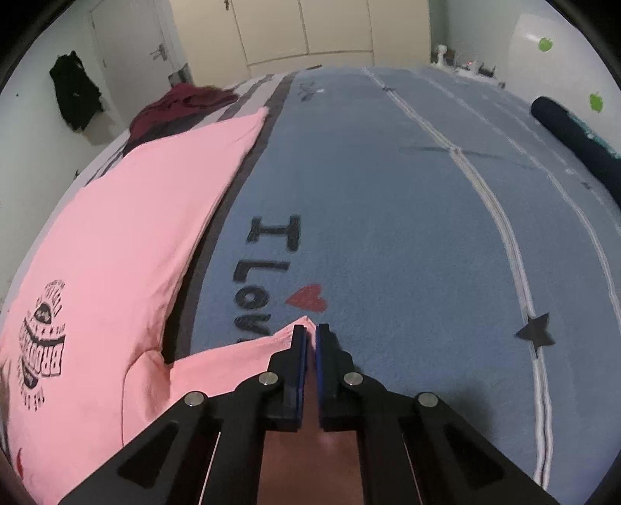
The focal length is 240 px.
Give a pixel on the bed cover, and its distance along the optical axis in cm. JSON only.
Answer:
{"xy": [387, 195], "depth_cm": 18.2}

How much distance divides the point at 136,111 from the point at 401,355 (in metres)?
2.848

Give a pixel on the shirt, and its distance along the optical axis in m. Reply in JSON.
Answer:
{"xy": [135, 233], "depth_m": 0.194}

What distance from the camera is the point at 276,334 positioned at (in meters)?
0.120

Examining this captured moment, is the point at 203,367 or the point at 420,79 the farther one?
the point at 420,79

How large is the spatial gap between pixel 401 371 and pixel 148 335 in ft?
0.468

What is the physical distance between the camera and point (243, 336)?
124 millimetres

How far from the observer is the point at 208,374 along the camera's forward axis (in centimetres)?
10.8

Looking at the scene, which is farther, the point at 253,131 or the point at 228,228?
the point at 253,131

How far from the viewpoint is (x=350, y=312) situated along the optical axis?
12.8 centimetres

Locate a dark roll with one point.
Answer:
(571, 132)

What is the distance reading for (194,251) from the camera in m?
0.166

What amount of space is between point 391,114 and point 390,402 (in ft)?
1.264

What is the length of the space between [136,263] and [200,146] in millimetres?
215

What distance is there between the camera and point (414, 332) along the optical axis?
4.63 inches

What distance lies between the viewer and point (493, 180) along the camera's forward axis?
0.610ft

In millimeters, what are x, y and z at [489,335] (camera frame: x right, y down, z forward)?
(105, 38, 108)

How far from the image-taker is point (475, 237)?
0.483ft

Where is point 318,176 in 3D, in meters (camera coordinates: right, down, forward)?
(0.007, -0.085, 0.206)

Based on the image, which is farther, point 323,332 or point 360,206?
point 360,206
